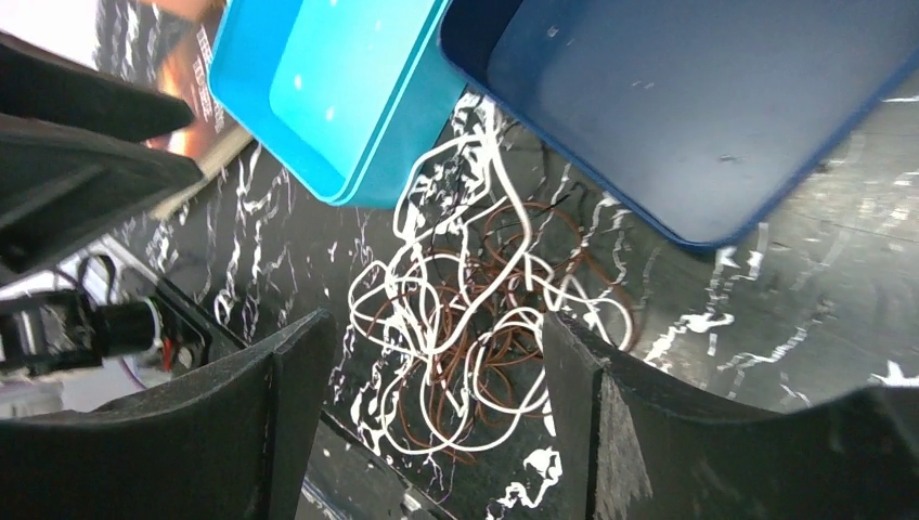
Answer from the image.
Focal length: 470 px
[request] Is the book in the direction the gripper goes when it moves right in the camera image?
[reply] No
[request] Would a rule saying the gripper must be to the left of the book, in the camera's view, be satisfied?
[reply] No
